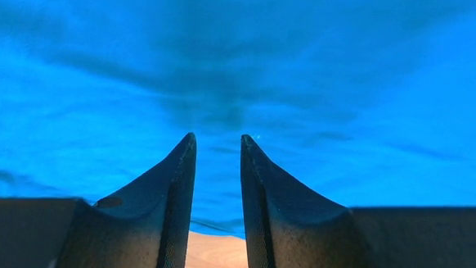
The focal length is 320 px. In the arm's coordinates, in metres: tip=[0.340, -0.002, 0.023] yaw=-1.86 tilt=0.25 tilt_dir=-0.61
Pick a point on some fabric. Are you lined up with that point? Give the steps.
Fabric: pixel (307, 27)
Spot straight below the gripper: (215, 125)
Gap right in the image ≈ 0.037 m
Gap up in the image ≈ 0.053 m
Image right, in the arm's axes = (cos(yaw), sin(yaw)) = (cos(-1.86), sin(-1.86)) = (-0.285, -0.958)
Image up, in the arm's axes = (-sin(yaw), cos(yaw)) = (0.958, -0.285)
Move = gap right × image right + gap up × image up = 0.037 × (-0.285, -0.958) + 0.053 × (0.958, -0.285) = (0.040, -0.051) m
Target = tip + move = (0.340, -0.002) + (0.040, -0.051) = (0.380, -0.053) m
Length of the move = √(0.040² + (-0.051)²) = 0.065 m
Lined up (within 0.02 m)? 0.065 ≥ 0.02, so no
